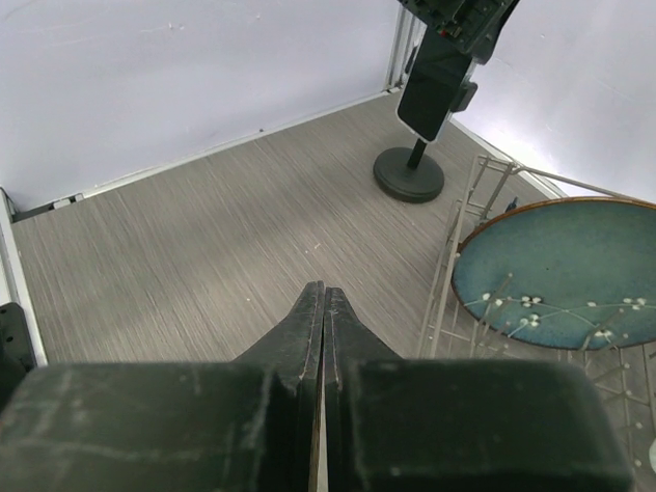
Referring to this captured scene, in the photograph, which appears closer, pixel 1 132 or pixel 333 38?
pixel 1 132

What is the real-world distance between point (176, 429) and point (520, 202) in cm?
67.7

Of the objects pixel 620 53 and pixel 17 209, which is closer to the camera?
pixel 620 53

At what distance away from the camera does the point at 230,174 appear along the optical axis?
2.049 feet

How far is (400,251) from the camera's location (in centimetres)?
55.3

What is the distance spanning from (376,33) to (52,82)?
0.540 meters

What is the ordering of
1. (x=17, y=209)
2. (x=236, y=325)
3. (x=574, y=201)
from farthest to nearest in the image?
(x=17, y=209) > (x=236, y=325) > (x=574, y=201)

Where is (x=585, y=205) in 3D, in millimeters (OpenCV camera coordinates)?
(196, -31, 305)

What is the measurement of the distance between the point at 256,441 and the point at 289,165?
629 mm

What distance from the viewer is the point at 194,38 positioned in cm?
58.1

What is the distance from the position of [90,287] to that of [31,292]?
0.218 ft

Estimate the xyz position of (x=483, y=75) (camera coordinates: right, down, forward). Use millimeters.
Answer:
(272, -300, 707)

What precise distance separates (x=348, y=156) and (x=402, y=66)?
0.985ft

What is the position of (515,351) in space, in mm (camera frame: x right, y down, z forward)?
(218, 123, 469)

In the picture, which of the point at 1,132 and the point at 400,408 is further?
the point at 1,132

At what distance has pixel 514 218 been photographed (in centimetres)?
33.8

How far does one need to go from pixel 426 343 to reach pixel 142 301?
0.339 meters

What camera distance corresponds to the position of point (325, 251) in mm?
546

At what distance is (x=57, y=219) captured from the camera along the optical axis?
21.72 inches

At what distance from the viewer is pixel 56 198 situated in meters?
0.630

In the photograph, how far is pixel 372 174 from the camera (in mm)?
644

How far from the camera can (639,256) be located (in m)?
0.337

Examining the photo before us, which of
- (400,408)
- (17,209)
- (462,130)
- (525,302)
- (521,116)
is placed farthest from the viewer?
(462,130)
